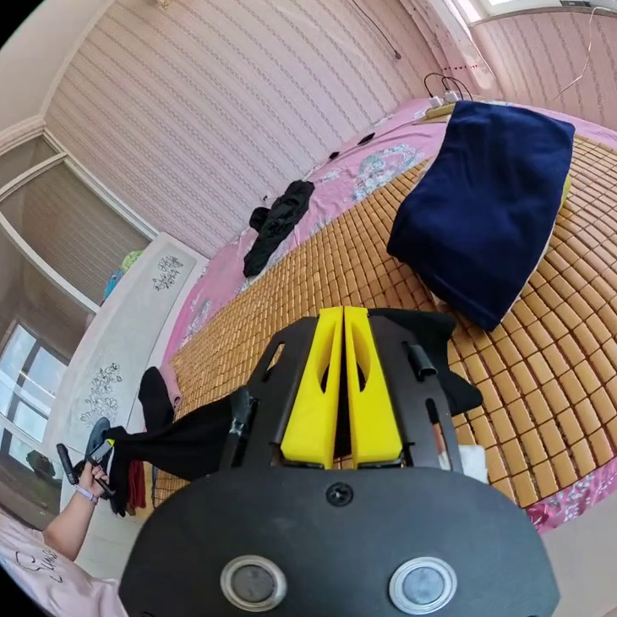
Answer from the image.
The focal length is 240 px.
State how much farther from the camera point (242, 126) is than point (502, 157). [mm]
1147 millimetres
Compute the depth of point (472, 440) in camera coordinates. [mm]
199 millimetres
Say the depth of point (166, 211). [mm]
1778 millimetres
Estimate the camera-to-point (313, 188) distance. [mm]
1152 millimetres
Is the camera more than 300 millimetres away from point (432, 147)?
yes
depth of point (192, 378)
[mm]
889 millimetres
